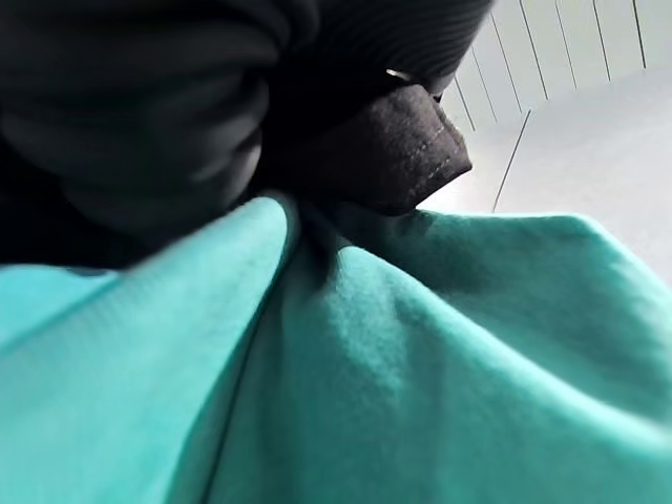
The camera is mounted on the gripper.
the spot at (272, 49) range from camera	6.3 cm
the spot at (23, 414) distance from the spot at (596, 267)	8.1 cm
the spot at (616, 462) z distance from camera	3.7 cm
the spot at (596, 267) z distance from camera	5.5 cm
